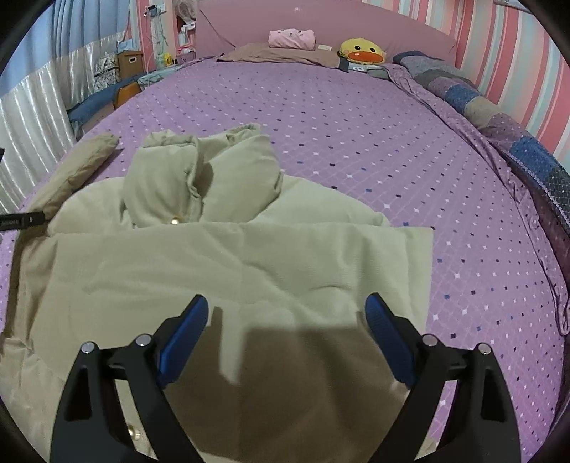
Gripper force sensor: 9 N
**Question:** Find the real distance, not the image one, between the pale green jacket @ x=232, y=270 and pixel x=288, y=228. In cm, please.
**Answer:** 5.3 centimetres.

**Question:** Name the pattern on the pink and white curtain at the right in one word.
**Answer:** Stripes

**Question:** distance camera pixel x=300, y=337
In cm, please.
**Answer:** 12.5 centimetres.

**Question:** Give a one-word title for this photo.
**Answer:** Bedroom

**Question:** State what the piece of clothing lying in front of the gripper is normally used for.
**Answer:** It is worn on the upper body to keep a person warm and covered.

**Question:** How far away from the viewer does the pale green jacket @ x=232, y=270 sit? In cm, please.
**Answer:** 15.4 centimetres.

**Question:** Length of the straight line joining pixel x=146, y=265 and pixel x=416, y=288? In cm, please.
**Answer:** 21.4 centimetres.

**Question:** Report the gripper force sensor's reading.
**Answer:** The gripper force sensor reads 9 N.

